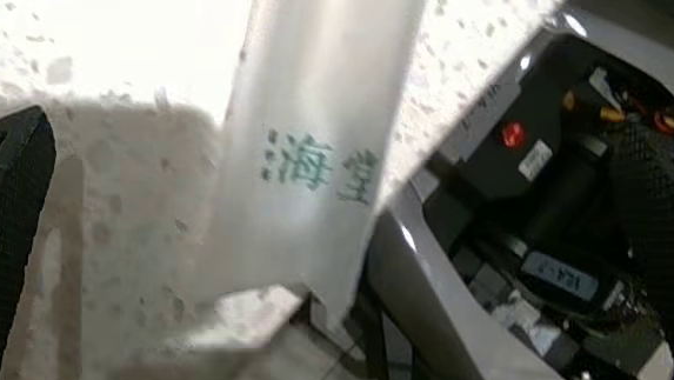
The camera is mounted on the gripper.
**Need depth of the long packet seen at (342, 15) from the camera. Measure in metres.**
About 0.138 m.

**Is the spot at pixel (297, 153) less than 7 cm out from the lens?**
No.

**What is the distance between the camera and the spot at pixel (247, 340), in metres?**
Around 0.156 m.

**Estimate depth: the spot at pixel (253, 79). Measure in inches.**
Around 5.6 in.

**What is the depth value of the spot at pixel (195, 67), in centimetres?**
About 14.8 cm.

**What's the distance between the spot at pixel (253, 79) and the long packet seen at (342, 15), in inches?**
About 0.8 in.

